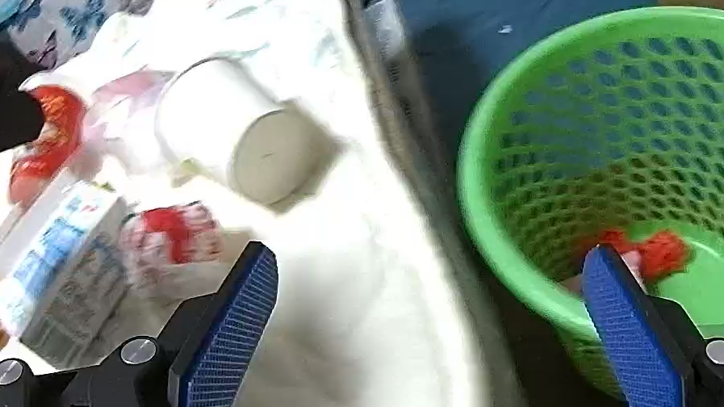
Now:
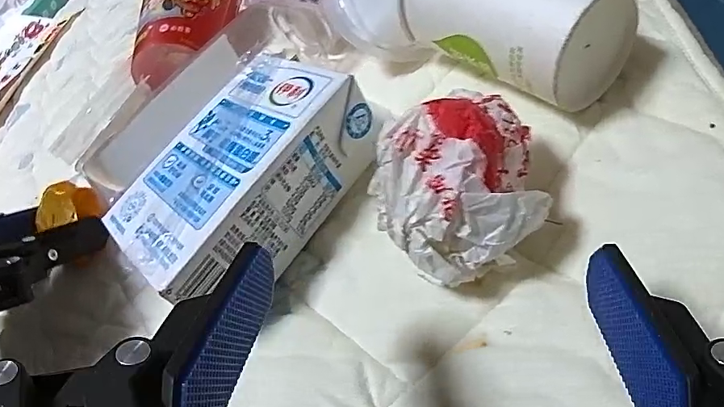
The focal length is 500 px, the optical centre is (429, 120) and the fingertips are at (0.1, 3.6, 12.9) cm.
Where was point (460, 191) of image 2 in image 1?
[154, 264]
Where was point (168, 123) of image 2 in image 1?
[27, 235]
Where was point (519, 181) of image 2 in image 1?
[210, 256]
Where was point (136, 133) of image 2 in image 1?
[10, 243]
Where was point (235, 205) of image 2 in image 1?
[54, 286]
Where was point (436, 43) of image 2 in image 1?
[185, 163]
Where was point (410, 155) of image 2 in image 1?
[132, 244]
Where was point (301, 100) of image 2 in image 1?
[93, 215]
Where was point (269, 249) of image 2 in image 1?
[84, 314]
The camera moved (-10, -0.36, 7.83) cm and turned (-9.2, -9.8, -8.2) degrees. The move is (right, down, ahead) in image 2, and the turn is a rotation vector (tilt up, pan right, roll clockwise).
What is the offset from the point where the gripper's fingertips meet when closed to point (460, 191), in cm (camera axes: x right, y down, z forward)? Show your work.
In image 1: (154, 264)
Lens distortion: too large to triangulate
Estimated depth ≈ 13.3 cm
Right of the camera = (x − centre x) × depth ÷ focal length = (460 − 429) × 13.3 ÷ 500 = 0.8 cm
Down from the camera = (y − centre y) × depth ÷ focal length = (191 − 120) × 13.3 ÷ 500 = 1.9 cm
From the fingertips = (right, down, depth) − fingertips = (0.8, 1.9, 13.3) − (0.1, 3.6, 12.9) = (0.7, -1.7, 0.4) cm
Would closing now pinch that exact spot? maybe
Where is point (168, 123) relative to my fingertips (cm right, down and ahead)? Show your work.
In image 1: (27, 235)
Lens distortion: too large to triangulate
Estimated depth ≈ 23.8 cm
Right of the camera ≈ -13.8 cm
Down from the camera ≈ 0.2 cm
From the fingertips = (right, down, depth) − fingertips = (-13.8, 0.2, 23.8) − (0.1, 3.6, 12.9) = (-13.9, -3.4, 10.9) cm
Would closing now pinch that exact spot? no
